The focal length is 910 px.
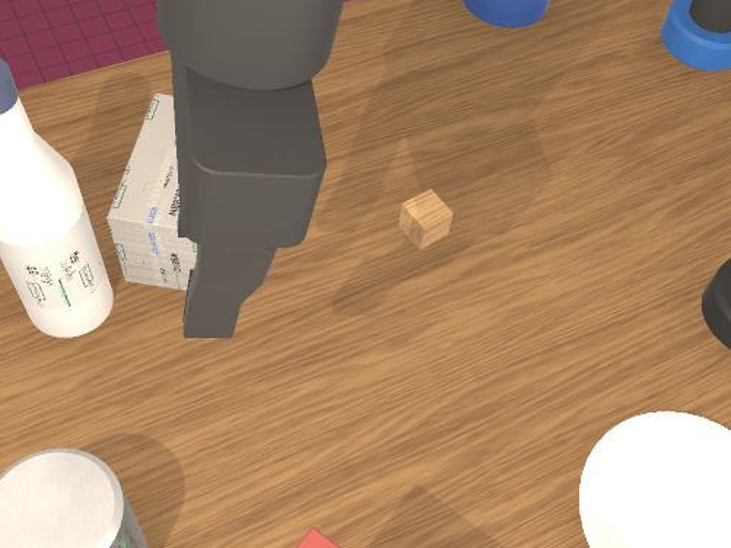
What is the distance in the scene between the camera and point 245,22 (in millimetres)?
271

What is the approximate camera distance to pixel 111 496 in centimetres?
49.4

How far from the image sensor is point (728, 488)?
62.4cm

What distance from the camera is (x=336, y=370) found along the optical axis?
66.5 cm

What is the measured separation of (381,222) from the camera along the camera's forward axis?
741 mm

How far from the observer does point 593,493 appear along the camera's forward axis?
23.83 inches

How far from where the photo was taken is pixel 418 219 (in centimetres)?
70.8

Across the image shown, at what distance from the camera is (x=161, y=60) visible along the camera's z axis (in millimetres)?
823
